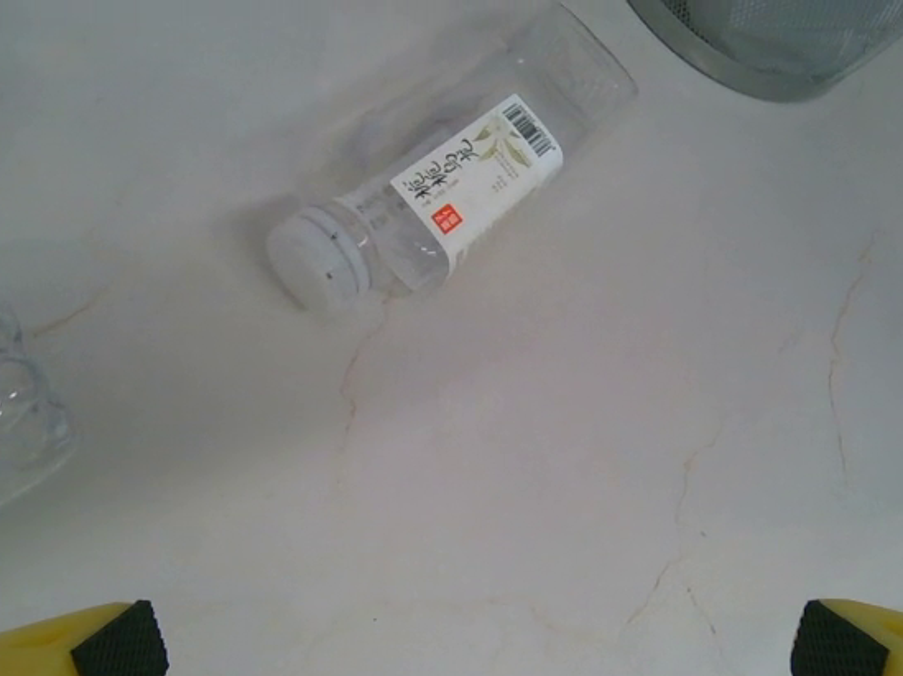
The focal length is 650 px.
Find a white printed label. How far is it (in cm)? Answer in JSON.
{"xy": [467, 185], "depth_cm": 26.1}
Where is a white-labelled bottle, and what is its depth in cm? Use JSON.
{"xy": [545, 91], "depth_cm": 35.9}
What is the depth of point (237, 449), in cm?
24.5
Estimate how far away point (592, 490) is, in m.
0.291
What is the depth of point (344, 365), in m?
0.270
